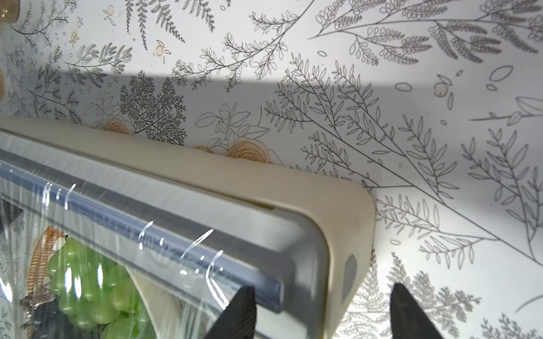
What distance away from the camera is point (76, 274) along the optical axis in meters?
0.241

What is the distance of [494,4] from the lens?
97 millimetres

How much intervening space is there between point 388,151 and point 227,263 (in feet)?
0.286

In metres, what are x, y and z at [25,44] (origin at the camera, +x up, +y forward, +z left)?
(0.135, 0.357, 0.275)

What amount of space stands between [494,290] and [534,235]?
2.8 cm

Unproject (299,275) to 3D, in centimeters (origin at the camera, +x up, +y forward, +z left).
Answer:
(-3.2, 9.5, -1.0)

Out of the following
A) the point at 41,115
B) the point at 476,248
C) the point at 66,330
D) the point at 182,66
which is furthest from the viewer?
the point at 41,115

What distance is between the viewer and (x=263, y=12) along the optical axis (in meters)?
0.165

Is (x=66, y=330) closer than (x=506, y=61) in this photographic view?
No

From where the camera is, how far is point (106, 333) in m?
0.221

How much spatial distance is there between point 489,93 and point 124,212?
169 mm

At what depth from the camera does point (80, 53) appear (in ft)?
0.952

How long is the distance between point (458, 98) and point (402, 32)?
0.129ft

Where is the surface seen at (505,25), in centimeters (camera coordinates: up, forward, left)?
(5.5, 9.6, -9.7)

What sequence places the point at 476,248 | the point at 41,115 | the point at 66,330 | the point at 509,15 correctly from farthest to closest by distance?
the point at 41,115, the point at 66,330, the point at 476,248, the point at 509,15

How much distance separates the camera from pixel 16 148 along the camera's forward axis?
0.725 ft

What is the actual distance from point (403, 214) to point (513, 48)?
8.3cm

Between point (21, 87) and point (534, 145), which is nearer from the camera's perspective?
point (534, 145)

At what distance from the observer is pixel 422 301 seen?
13.2 centimetres

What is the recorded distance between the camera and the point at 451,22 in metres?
0.107

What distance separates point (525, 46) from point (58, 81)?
39.4 cm

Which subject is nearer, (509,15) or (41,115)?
(509,15)

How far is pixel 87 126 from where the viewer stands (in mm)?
298
